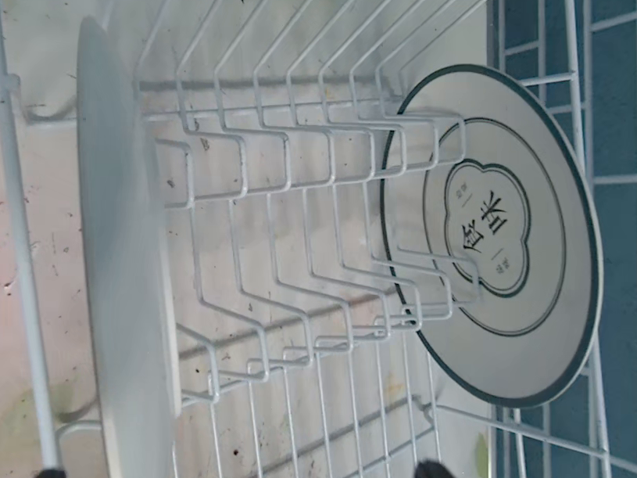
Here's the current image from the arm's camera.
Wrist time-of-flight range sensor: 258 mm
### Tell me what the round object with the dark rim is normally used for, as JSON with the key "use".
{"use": "serving food"}

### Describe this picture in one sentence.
Two plates stand in a white wire dish rack, one seen nearly edge-on and the other showing a dark rim and Chinese characters at its centre.

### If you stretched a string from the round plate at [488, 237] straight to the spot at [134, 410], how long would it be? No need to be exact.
25cm

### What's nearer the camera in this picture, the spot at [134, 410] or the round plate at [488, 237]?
the spot at [134, 410]

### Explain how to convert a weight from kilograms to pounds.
Multiply the number of kilograms by about 2.205 to get pounds.

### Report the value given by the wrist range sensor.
258 mm

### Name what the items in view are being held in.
A white wire dish rack

